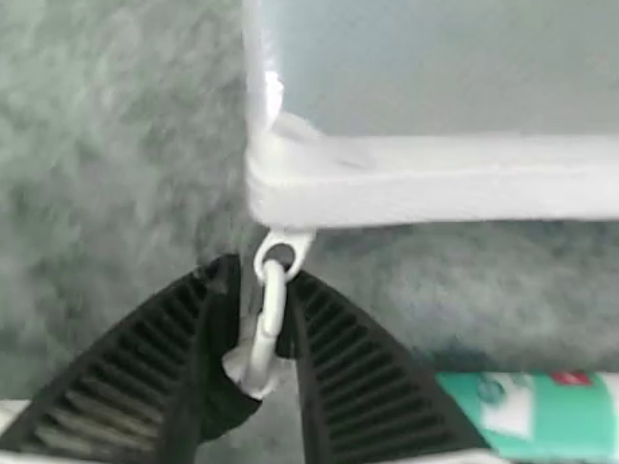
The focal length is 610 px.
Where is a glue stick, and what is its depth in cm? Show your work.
Position in the image: (573, 418)
Edge pixels: (574, 462), (576, 372)
Size in the image = sqrt((576 - 574)**2 + (462 - 372)**2) = 90 px
Physical size ~ 2.0 cm
Distance from the camera = focal length * physical size / size in the image = 610 * 2.0 / 90 = 13.6 cm
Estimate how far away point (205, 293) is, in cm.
12.1
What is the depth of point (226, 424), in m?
0.132
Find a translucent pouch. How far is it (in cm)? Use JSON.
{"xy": [459, 6], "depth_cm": 12.5}
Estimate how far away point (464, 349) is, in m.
0.151
